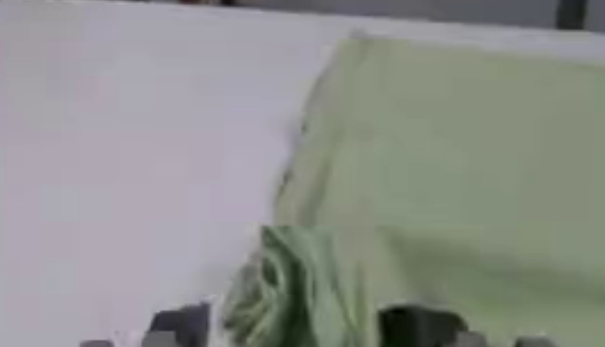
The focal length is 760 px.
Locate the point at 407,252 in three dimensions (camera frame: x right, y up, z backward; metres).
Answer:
(0.040, -0.030, -0.296)

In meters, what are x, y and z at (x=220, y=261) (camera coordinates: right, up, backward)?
(-0.033, -0.034, -0.296)

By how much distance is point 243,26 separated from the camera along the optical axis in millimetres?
554

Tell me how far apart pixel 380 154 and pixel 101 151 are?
13.7cm

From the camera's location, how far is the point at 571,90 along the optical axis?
0.440m

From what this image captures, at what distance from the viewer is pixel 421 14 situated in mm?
1856

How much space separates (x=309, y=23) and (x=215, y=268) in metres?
0.313

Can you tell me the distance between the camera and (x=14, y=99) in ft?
1.378

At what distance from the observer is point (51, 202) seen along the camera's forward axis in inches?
12.88

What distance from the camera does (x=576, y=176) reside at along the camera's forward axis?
359mm

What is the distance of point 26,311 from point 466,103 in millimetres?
259

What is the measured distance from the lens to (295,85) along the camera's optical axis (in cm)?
45.7

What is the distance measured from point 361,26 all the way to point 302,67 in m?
0.103

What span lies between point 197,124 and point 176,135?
0.055 ft

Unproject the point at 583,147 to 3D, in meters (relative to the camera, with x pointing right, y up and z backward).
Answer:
(0.141, 0.014, -0.387)

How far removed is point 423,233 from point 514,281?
1.58 inches

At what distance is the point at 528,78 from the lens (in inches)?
17.76

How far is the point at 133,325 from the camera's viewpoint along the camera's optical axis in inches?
10.27
